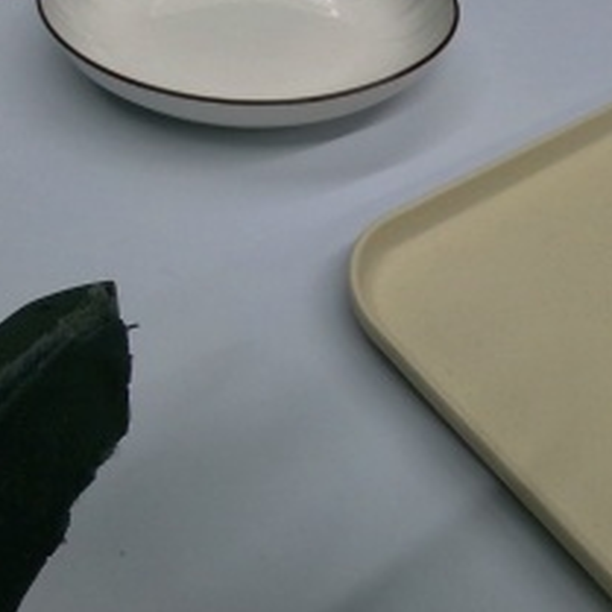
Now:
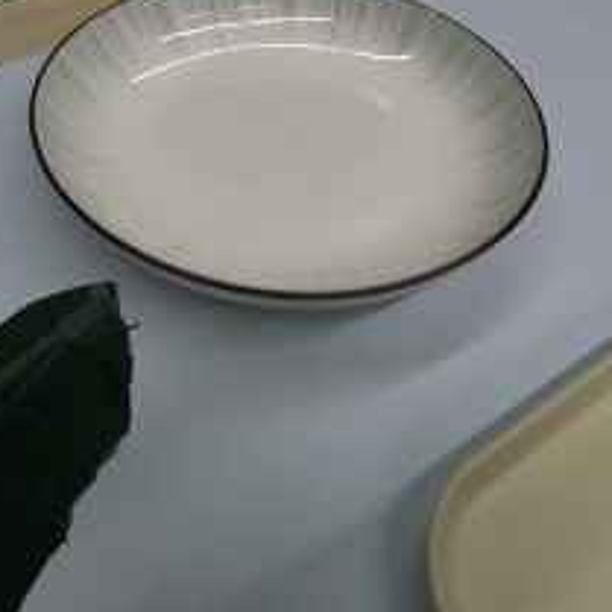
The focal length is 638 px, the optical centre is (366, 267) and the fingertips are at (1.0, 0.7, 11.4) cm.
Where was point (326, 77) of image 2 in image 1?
out of view
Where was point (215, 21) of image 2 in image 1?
out of view
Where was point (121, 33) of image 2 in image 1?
out of view
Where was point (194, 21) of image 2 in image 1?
out of view
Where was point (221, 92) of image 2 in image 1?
[193, 0]
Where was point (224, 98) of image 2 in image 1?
[195, 4]
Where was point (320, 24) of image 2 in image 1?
out of view
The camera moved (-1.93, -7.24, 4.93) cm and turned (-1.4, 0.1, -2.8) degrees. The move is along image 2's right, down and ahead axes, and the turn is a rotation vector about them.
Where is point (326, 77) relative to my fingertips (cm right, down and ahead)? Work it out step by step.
Match in image 1: out of view, so can't triangulate
Depth by eye ≈ 28.4 cm
Right of the camera = (x − centre x) × depth ÷ focal length = (326 − 366) × 28.4 ÷ 638 = -1.8 cm
Down from the camera = (y − centre y) × depth ÷ focal length = (77 − 267) × 28.4 ÷ 638 = -8.5 cm
Offset = (right, down, depth) − fingertips = (-1.8, -8.5, 28.4) − (1.0, 0.7, 11.4) = (-2.8, -9.2, 17.0) cm
Is that point where the fingertips would close? no
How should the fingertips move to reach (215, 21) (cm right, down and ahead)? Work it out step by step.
Match in image 1: out of view, so can't triangulate
Depth by eye ≈ 27.3 cm
Right of the camera = (x − centre x) × depth ÷ focal length = (215 − 366) × 27.3 ÷ 638 = -6.5 cm
Down from the camera = (y − centre y) × depth ÷ focal length = (21 − 267) × 27.3 ÷ 638 = -10.5 cm
Offset = (right, down, depth) − fingertips = (-6.5, -10.5, 27.3) − (1.0, 0.7, 11.4) = (-7.5, -11.2, 15.9) cm
Is that point where the fingertips would close? no
